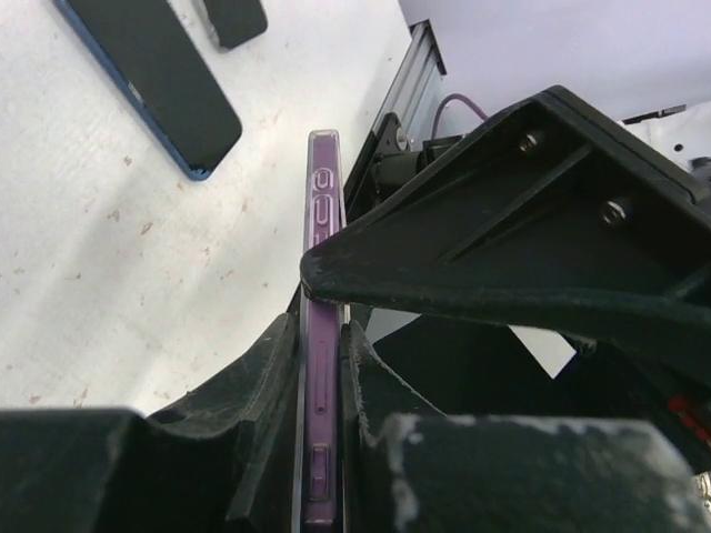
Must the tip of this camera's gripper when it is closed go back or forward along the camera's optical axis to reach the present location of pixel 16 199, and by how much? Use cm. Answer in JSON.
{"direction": "forward", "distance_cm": 9.8}

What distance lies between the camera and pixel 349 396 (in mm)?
86

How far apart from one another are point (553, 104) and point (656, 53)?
0.685 metres

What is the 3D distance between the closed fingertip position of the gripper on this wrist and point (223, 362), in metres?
0.250

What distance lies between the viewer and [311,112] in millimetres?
478

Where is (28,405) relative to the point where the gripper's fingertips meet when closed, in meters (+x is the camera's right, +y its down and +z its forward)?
(-0.167, 0.057, 0.101)

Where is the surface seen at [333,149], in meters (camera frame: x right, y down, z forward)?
(-0.007, -0.038, 0.158)

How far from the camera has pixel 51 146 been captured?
263mm

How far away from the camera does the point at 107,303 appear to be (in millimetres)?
290

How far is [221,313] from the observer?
37.3 centimetres

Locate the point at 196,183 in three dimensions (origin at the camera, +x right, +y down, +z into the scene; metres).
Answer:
(-0.118, -0.061, 0.353)

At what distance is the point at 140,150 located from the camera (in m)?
0.313

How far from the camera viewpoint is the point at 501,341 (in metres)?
0.204

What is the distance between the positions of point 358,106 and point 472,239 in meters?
0.471

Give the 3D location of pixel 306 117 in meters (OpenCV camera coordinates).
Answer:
(-0.049, -0.146, 0.470)

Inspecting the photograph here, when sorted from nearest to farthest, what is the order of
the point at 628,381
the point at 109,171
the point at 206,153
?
the point at 628,381
the point at 109,171
the point at 206,153

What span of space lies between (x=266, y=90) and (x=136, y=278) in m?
0.208

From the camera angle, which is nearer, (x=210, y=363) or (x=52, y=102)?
(x=52, y=102)

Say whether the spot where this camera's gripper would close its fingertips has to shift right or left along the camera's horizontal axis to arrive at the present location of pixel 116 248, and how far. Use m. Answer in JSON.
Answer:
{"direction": "left", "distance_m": 0.140}

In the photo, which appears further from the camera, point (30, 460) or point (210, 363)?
point (210, 363)

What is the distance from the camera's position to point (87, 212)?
0.920ft

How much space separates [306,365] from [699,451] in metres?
0.123

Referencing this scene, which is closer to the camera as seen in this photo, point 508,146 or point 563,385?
point 508,146

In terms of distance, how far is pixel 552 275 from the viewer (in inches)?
4.64

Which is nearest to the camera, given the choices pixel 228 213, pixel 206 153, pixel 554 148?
pixel 554 148

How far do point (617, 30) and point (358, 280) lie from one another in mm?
708

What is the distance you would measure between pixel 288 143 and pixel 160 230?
0.548 feet
